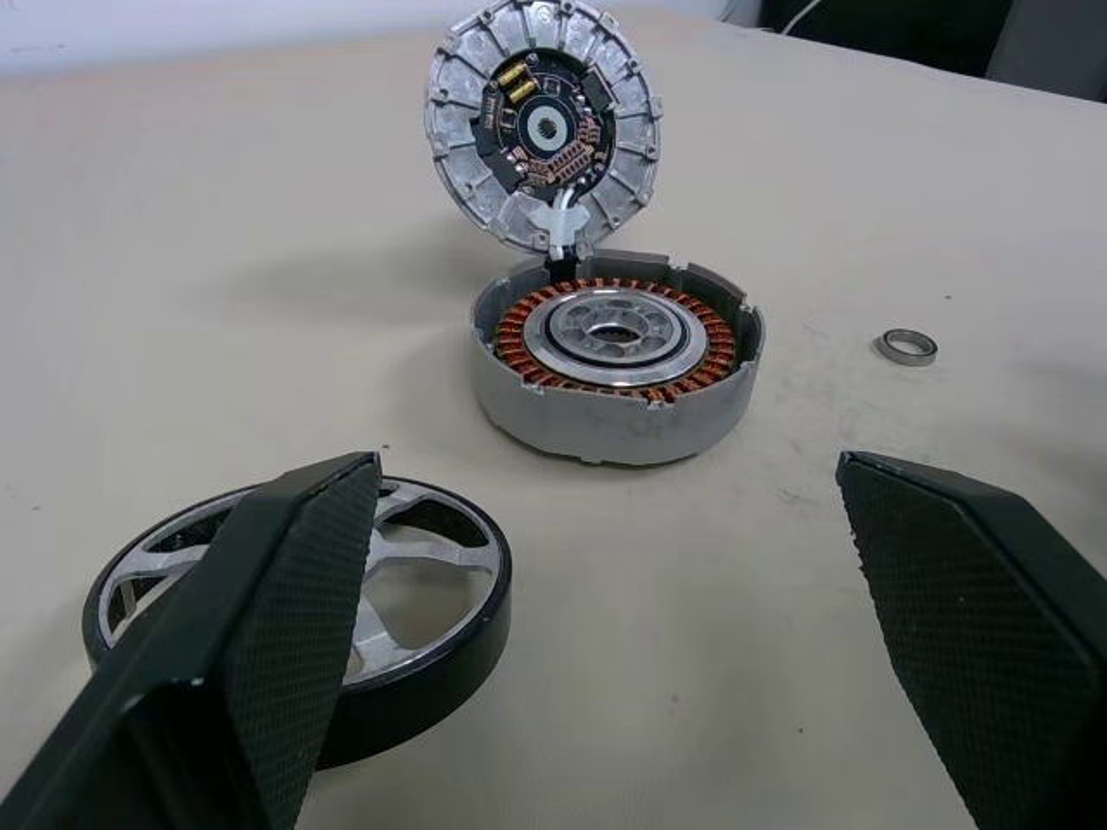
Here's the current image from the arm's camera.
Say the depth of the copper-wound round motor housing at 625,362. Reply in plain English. The copper-wound round motor housing at 625,362 appears at a camera distance of 20.5 cm.
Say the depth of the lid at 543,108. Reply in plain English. The lid at 543,108 appears at a camera distance of 24.4 cm.
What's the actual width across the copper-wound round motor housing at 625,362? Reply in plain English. From the image, the width of the copper-wound round motor housing at 625,362 is estimated at 8.8 cm.
